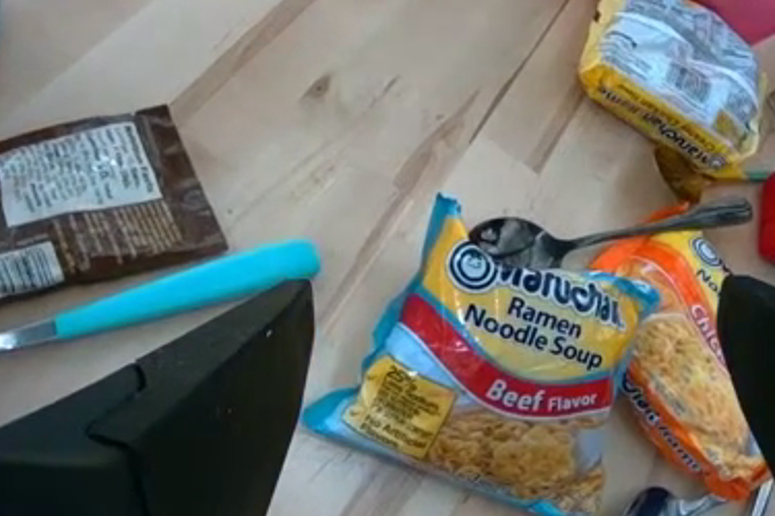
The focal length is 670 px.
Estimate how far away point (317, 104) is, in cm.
35.4
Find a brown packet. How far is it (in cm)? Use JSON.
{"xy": [65, 205], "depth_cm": 27.4}
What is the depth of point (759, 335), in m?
0.094
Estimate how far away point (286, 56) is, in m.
0.357
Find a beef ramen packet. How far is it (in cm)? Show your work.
Pixel: (478, 405)
Endpoints: (447, 475), (525, 268)
Apparent size = √((525 − 447)² + (475 − 268)²) = 221 px
True size ≈ 9.6 cm
Depth = focal length × true size ÷ apparent size = 670 × 9.6 ÷ 221 = 29.1 cm
